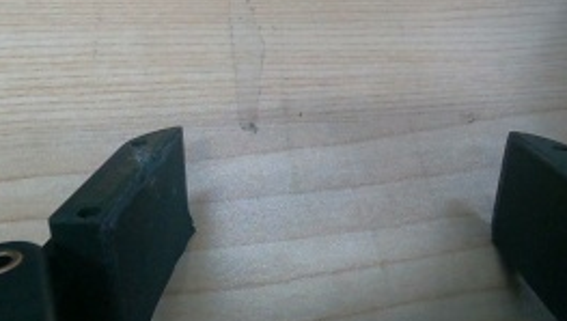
the surface at (507, 5) distance from lens	5 in
the surface at (231, 190) distance from lens	4 in
the surface at (5, 39) distance from lens	5 in
the surface at (238, 177) distance from lens	4 in
the surface at (395, 48) distance from lens	5 in
the surface at (330, 123) distance from lens	5 in
